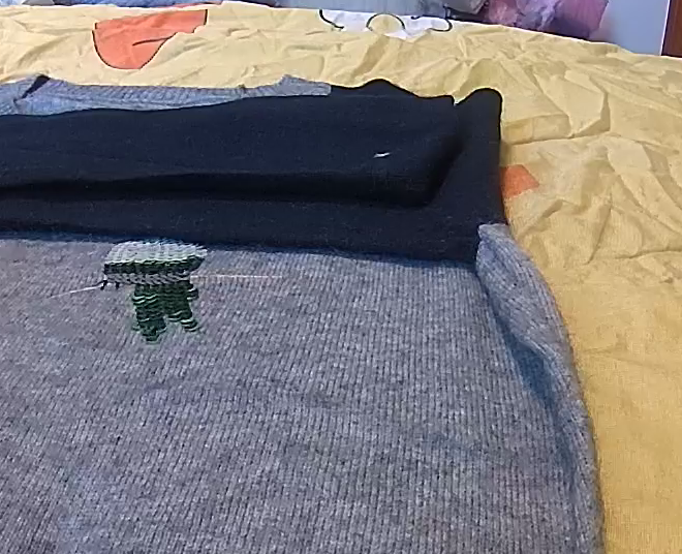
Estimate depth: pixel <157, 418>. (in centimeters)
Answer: 18.5 centimeters
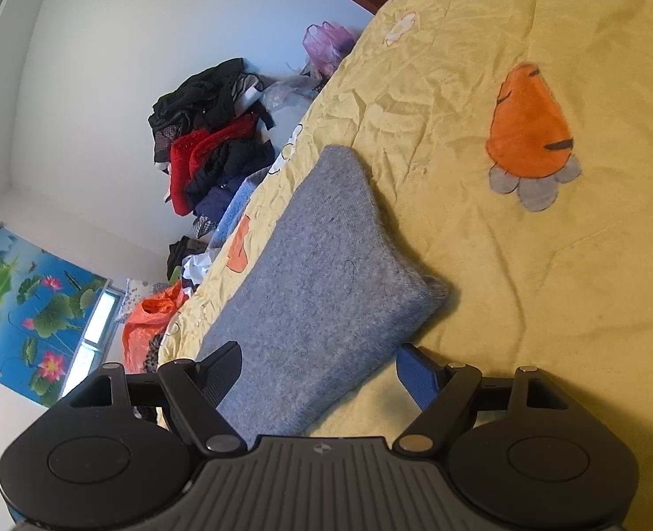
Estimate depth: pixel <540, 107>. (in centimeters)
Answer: 11.8 centimeters
